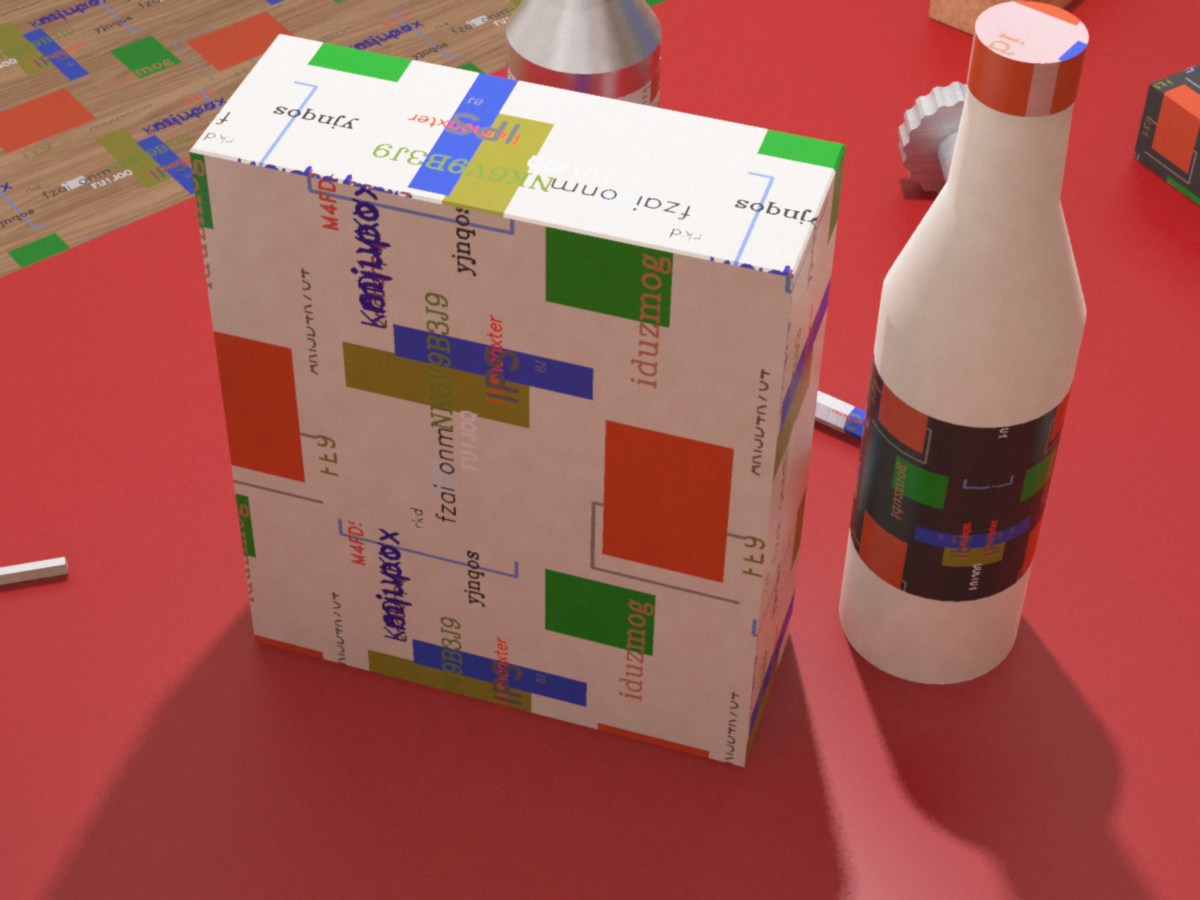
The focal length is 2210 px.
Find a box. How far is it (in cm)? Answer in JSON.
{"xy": [518, 384], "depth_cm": 61.7}
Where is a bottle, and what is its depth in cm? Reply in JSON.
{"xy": [972, 371], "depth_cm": 63.2}
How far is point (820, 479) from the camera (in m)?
0.795
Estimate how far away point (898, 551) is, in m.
0.691
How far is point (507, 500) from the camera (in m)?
0.650
